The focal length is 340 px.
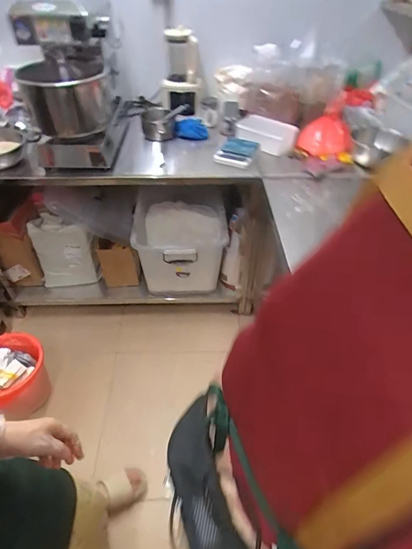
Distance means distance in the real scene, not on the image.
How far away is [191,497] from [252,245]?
3.946 ft

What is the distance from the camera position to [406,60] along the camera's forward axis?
56.69 inches

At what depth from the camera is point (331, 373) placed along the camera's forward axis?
18.01 inches

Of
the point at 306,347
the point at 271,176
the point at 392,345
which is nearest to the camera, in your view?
the point at 392,345

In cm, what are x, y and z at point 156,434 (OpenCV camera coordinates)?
(-21.2, 68.5, 144.8)

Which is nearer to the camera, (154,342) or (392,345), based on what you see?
(392,345)

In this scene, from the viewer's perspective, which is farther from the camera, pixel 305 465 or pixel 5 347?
pixel 5 347

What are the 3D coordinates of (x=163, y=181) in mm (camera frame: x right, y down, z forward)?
(-161, -349, 1278)

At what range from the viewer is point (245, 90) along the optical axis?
1.531 meters

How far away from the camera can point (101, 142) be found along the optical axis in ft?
4.023

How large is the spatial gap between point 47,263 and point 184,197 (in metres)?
0.757

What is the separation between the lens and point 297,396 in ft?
1.605

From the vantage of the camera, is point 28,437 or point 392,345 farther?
point 28,437

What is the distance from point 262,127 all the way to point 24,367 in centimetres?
129.8

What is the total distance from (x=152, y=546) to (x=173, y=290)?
0.985m

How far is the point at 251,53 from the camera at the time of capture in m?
1.614

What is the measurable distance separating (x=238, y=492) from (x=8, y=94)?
1.717 metres

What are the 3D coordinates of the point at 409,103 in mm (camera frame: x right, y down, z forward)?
(906, -762, 1507)

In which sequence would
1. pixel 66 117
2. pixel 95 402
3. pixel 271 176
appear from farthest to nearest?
pixel 95 402 → pixel 271 176 → pixel 66 117

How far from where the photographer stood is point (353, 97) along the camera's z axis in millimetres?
1503

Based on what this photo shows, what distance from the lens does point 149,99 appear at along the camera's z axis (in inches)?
65.72

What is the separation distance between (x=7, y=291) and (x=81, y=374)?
1.755 feet

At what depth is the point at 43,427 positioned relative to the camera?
0.513 m
